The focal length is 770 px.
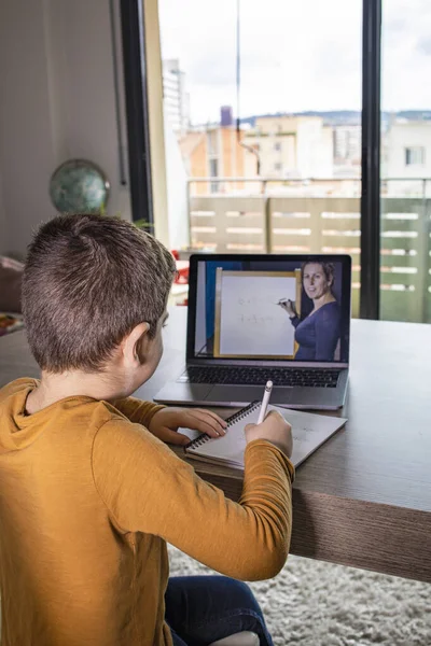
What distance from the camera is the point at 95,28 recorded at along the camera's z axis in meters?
4.33

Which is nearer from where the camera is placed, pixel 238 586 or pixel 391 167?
pixel 238 586

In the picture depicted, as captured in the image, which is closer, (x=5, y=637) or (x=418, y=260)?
(x=5, y=637)

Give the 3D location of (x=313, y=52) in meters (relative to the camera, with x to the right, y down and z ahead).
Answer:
(0.50, -1.38, 3.92)

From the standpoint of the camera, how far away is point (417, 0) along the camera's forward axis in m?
3.66

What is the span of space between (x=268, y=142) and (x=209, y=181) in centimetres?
46

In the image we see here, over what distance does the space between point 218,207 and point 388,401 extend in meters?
3.15

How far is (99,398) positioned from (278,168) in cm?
339

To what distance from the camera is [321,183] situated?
4.09 m

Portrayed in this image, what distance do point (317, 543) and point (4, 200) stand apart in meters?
4.15

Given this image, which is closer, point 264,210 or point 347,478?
point 347,478

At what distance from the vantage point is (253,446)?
1.05m

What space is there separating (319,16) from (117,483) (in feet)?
11.5

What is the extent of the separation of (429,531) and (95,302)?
20.9 inches

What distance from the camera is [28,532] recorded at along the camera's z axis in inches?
37.4

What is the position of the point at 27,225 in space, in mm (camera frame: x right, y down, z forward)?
(-1173, -609, 4801)

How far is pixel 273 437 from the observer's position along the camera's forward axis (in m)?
1.08

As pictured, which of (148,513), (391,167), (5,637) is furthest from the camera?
(391,167)

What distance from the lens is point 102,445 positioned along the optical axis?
0.88 m

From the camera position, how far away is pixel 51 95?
449cm

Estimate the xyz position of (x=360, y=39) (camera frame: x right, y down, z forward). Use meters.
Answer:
(0.71, -1.39, 3.78)

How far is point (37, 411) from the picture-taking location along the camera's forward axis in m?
0.97

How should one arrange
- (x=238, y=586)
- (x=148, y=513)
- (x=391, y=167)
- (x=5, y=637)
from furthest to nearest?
(x=391, y=167) → (x=238, y=586) → (x=5, y=637) → (x=148, y=513)
